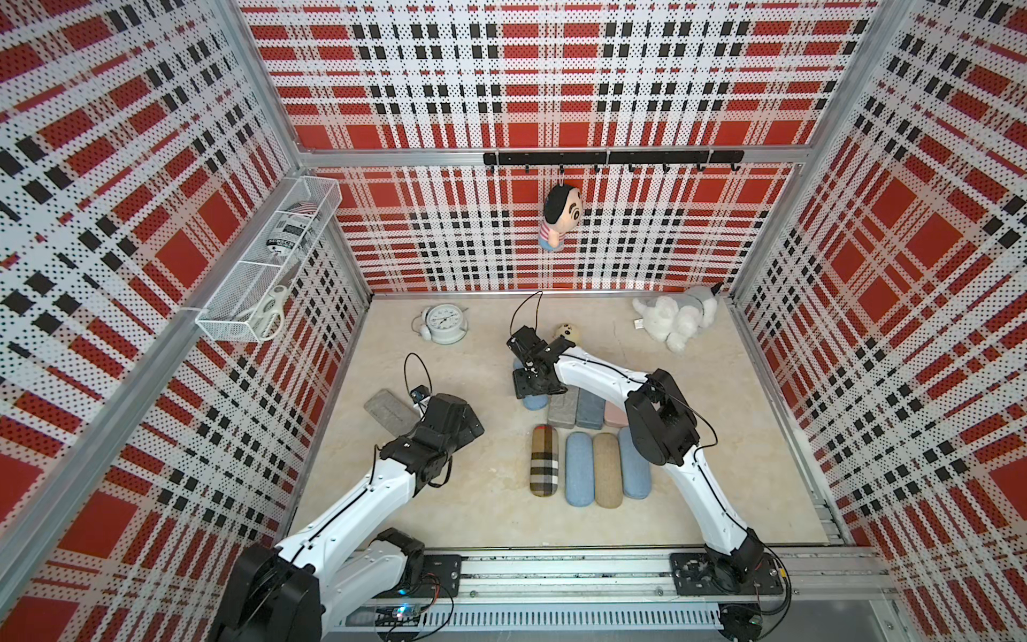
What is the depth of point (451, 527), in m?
0.813
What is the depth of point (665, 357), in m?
1.095
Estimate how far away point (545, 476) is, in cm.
83.6
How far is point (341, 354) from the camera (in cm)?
114.8
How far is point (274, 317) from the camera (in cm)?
68.7
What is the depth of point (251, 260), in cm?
72.5
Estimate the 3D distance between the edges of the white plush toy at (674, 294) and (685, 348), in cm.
15.3
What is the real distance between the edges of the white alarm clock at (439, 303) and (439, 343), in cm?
12.0
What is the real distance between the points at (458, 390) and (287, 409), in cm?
38.7
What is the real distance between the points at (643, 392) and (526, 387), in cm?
34.9
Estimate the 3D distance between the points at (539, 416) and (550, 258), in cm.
49.9
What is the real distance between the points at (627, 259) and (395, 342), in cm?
73.7
